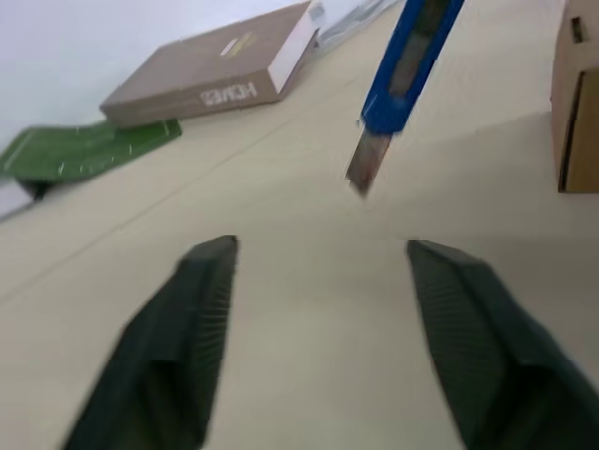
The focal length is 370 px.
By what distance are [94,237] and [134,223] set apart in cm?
3.9

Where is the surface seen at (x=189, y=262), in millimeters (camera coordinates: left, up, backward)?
(23, -8, -78)

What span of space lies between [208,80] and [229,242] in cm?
37.0

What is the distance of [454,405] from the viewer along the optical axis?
2.88 inches

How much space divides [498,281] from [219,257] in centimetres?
5.8

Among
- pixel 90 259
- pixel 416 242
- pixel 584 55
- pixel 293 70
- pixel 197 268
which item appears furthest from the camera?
pixel 293 70

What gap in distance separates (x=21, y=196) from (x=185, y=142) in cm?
21.5

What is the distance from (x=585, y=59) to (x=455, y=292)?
0.433 ft

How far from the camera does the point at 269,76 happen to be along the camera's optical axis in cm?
38.4

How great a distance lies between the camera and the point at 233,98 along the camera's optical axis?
0.420m

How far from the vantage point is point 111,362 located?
0.062 m

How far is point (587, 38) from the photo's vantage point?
15.1 cm

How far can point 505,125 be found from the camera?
0.784 feet

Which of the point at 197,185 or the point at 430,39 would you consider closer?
the point at 430,39

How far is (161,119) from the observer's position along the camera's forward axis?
47.5 cm

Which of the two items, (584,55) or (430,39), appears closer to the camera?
(430,39)

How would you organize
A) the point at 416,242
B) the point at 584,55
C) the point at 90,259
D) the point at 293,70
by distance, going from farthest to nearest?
the point at 293,70, the point at 90,259, the point at 584,55, the point at 416,242

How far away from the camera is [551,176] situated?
194mm

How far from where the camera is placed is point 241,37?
1.578ft

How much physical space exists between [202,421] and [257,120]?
14.36 inches

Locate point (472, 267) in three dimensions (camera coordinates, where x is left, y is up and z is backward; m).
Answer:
(-0.036, -0.008, -0.075)

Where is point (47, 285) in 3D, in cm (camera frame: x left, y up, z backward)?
(21.4, -5.0, -31.0)

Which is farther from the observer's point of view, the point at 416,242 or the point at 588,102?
the point at 588,102
